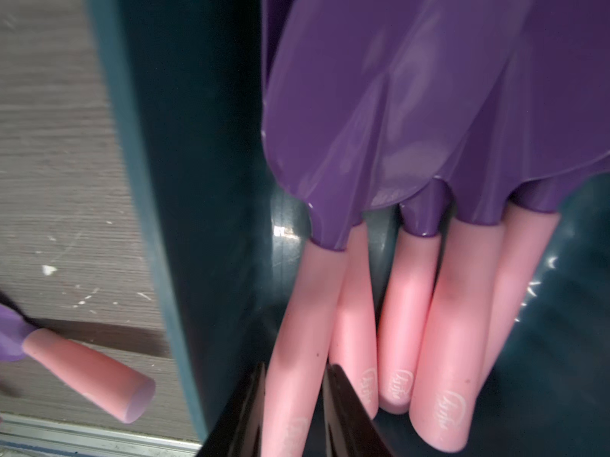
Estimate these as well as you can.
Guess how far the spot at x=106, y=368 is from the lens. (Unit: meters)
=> About 0.176 m.
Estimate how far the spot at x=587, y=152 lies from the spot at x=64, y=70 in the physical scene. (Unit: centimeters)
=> About 19.3 cm.
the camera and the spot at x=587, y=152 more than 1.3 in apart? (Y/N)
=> Y.
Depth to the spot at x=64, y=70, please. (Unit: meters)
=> It's roughly 0.109 m from the lens.
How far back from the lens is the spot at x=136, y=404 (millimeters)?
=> I'd estimate 165 mm.
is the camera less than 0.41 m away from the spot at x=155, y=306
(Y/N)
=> Y.
